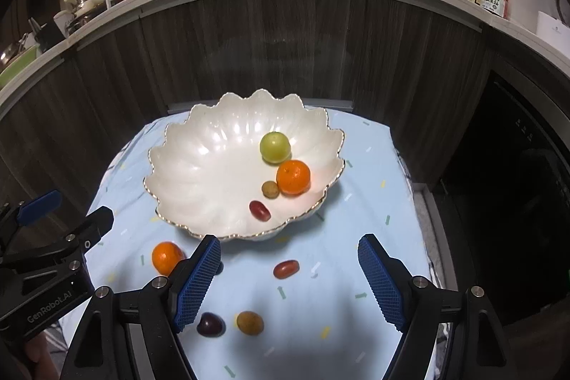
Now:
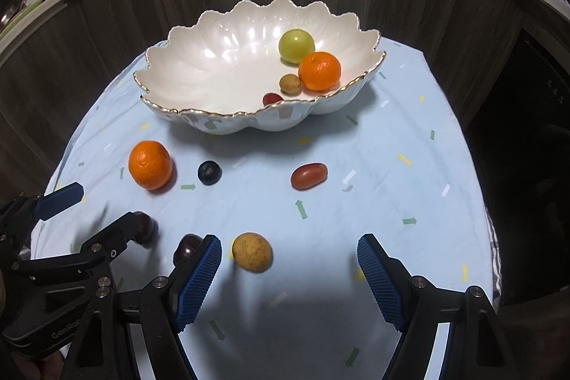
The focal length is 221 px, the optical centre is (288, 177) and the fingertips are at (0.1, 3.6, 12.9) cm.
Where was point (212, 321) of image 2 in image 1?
[226, 366]
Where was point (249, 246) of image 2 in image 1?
[247, 321]
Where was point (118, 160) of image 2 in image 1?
[136, 247]
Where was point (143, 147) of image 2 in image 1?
[163, 248]
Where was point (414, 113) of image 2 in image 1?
[373, 202]
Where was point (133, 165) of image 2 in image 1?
[157, 263]
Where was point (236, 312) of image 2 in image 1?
[241, 360]
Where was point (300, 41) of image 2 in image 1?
[277, 145]
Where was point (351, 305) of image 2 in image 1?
[319, 354]
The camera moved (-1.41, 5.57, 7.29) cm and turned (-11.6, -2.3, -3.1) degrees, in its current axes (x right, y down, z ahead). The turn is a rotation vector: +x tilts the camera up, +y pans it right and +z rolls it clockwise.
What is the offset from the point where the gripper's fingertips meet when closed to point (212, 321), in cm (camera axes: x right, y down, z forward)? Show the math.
In image 1: (226, 366)
Lens distortion: too large to triangulate
Depth by eye ≈ 12.6 cm
Right of the camera ≈ -5.4 cm
Down from the camera ≈ 10.2 cm
Offset = (right, down, depth) - fingertips = (-5.4, 10.2, 12.6) - (0.1, 3.6, 12.9) = (-5.5, 6.6, -0.3) cm
Between the fingers? no
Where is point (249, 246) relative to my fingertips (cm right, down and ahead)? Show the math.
In image 1: (247, 321)
Lens distortion: too large to triangulate
Depth by eye ≈ 13.6 cm
Right of the camera ≈ -2.5 cm
Down from the camera ≈ 4.4 cm
Offset = (right, down, depth) - fingertips = (-2.5, 4.4, 13.6) - (0.1, 3.6, 12.9) = (-2.6, 0.8, 0.7) cm
Between the fingers? maybe
